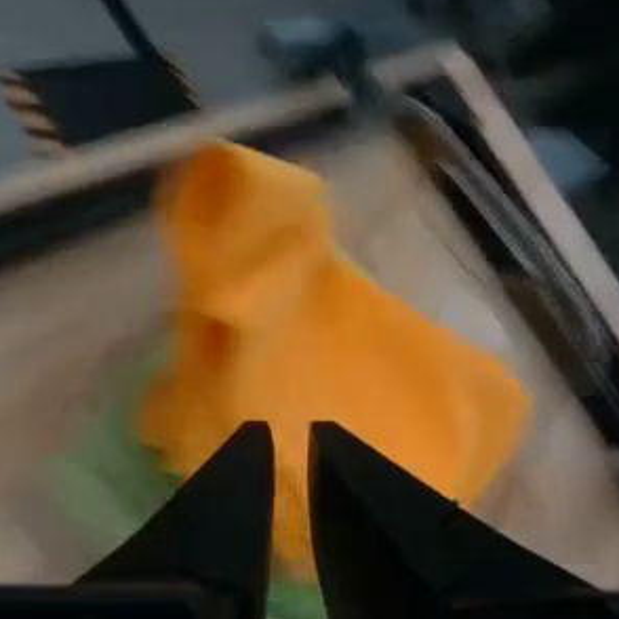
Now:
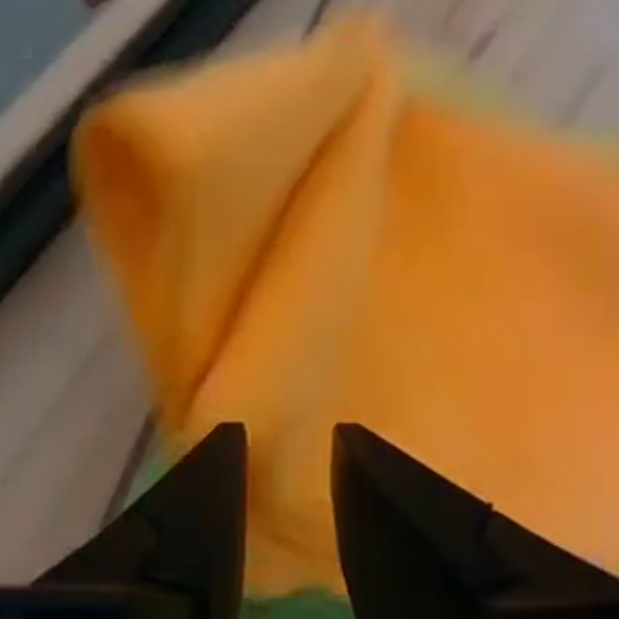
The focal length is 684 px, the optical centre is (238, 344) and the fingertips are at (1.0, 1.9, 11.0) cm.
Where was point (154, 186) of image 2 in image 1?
[232, 199]
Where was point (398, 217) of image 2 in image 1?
[311, 310]
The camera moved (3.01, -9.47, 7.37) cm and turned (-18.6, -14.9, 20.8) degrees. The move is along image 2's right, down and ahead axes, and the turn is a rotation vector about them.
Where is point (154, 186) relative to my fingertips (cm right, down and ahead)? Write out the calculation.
Match in image 1: (232, 199)
Lens distortion: small
Corrected for the turn = (232, 199) rotated by (18.6, 14.9, -20.8) degrees = (317, -84)
Parallax in y = -84 - 186 = -270 px
Pixels from centre = -84 - 344 = -428 px
Depth = (focal length * move down - pixels from centre * move ahead) / parallax = (684 * (-9.47) - (-428) * 7.37) / (-270) = (-6477.48 - (-3154.36)) / (-270) = -3323.12 / (-270) = 12.3 cm
Right of the camera = (x - centre x) * depth / focal length = (154 - 238) * 12.3 / 684 = -1.5 cm
Down from the camera = (y - centre y) * depth / focal length = (186 - 344) * 12.3 / 684 = -2.8 cm
From the fingertips = (right, down, depth) - fingertips = (-1.5, -2.8, 12.3) - (1.0, 1.9, 11.0) = (-2.5, -4.7, 1.3) cm
Between the fingers? no
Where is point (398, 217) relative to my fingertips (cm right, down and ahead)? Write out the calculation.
Match in image 1: (311, 310)
Lens distortion: small
Corrected for the turn = (311, 310) rotated by (18.6, 14.9, -20.8) degrees = (448, 5)
Parallax in y = 5 - 217 = -212 px
Pixels from centre = 5 - 344 = -339 px
Depth = (focal length * move down - pixels from centre * move ahead) / parallax = (684 * (-9.47) - (-339) * 7.37) / (-212) = (-6477.48 - (-2498.43)) / (-212) = -3979.05 / (-212) = 18.8 cm
Right of the camera = (x - centre x) * depth / focal length = (398 - 238) * 18.8 / 684 = 4.4 cm
Down from the camera = (y - centre y) * depth / focal length = (217 - 344) * 18.8 / 684 = -3.5 cm
From the fingertips = (right, down, depth) - fingertips = (4.4, -3.5, 18.8) - (1.0, 1.9, 11.0) = (3.4, -5.4, 7.8) cm
Between the fingers? no
